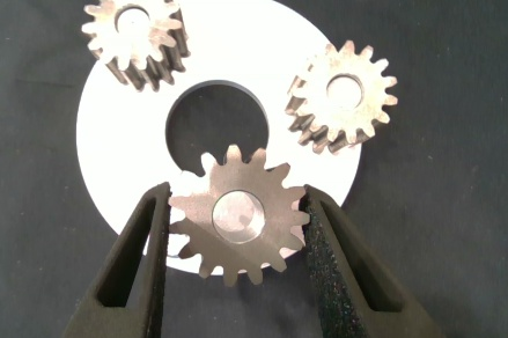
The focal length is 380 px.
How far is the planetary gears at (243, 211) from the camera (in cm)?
10.9
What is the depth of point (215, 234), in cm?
10.8
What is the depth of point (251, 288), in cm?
19.1
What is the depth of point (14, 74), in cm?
19.4
